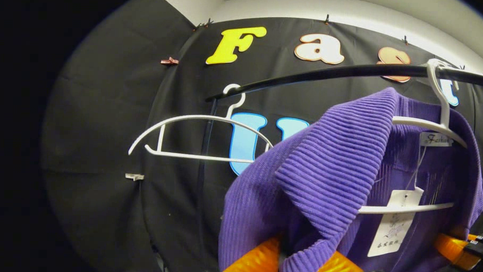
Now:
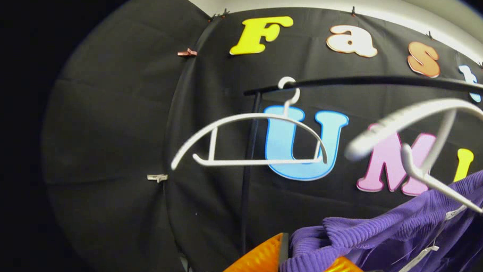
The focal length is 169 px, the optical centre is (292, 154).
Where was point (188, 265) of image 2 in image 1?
[164, 265]
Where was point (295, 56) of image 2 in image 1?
[263, 65]
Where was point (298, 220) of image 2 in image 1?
hidden
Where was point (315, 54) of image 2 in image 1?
[282, 62]
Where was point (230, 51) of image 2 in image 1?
[206, 61]
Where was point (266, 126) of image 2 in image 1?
[231, 132]
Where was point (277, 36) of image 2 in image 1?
[249, 47]
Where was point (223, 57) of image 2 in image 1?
[200, 66]
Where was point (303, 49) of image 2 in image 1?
[271, 58]
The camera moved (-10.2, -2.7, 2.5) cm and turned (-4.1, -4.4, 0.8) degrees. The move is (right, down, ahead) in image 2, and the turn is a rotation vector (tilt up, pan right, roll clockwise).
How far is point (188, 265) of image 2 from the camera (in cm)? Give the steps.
In image 1: (164, 265)
Lens distortion: too large to triangulate
Depth ≈ 71.3 cm
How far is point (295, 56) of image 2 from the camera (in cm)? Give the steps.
In image 1: (263, 65)
Lens distortion: too large to triangulate
Depth ≈ 61.3 cm
